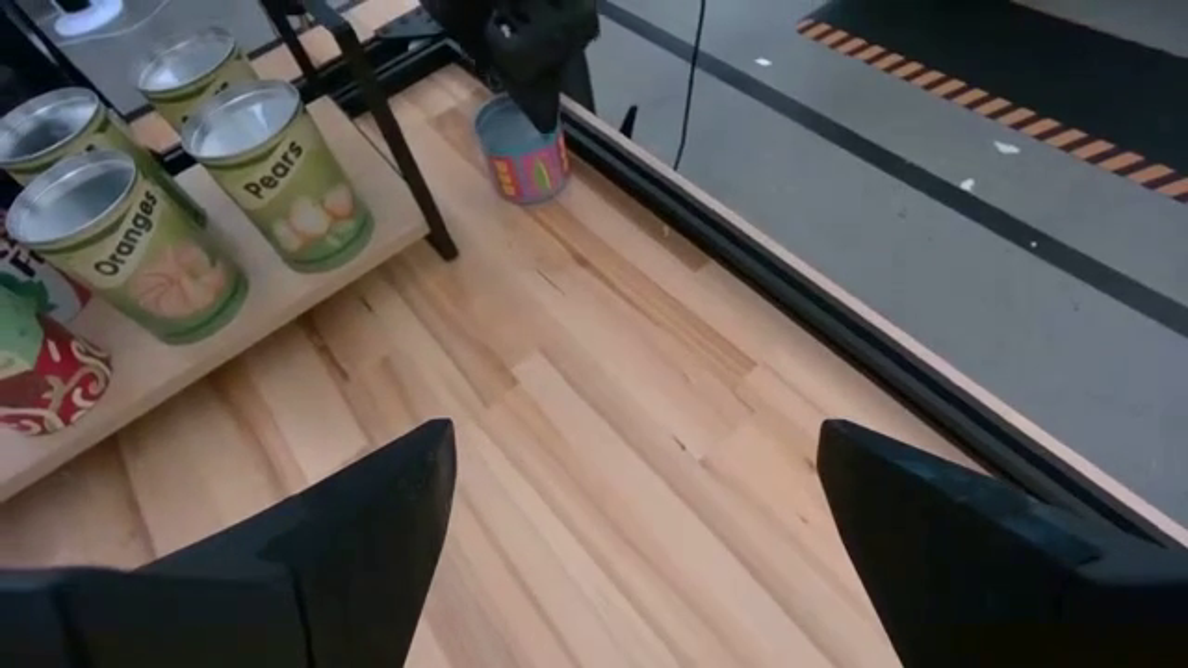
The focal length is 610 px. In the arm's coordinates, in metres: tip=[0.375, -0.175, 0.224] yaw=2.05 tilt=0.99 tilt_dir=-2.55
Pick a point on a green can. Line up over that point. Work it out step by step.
Green can: pixel (195, 64)
Going straight down, the gripper lands at: (683, 645)
Error right in the picture ≈ -0.273 m
Error up in the picture ≈ 0.308 m
Picture right, in the arm's axes = (cos(yaw), sin(yaw)) = (cos(2.05), sin(2.05)) = (-0.461, 0.887)
Picture up, in the arm's axes = (-sin(yaw), cos(yaw)) = (-0.887, -0.461)
Move = error right * picture right + error up * picture up = -0.273 * (-0.461, 0.887) + 0.308 * (-0.887, -0.461) = (-0.147, -0.384) m
Goal = tip + move = (0.375, -0.175) + (-0.147, -0.384) = (0.228, -0.559) m
Length of the move = sqrt((-0.147)^2 + (-0.384)^2) = 0.411 m
Lined up to begin with (within 0.02 m)? 0.411 >= 0.02, so no
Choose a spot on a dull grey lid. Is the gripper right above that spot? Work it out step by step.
Dull grey lid: pixel (47, 119)
Going straight down, the gripper lands at: (683, 645)
Error right in the picture ≈ -0.353 m
Error up in the picture ≈ 0.268 m
Picture right, in the arm's axes = (cos(yaw), sin(yaw)) = (cos(2.05), sin(2.05)) = (-0.461, 0.887)
Picture up, in the arm's axes = (-sin(yaw), cos(yaw)) = (-0.887, -0.461)
Move = error right * picture right + error up * picture up = -0.353 * (-0.461, 0.887) + 0.268 * (-0.887, -0.461) = (-0.075, -0.437) m
Goal = tip + move = (0.375, -0.175) + (-0.075, -0.437) = (0.300, -0.612) m
Length of the move = sqrt((-0.075)^2 + (-0.437)^2) = 0.443 m
Lined up (within 0.02 m)? 0.443 >= 0.02, so no
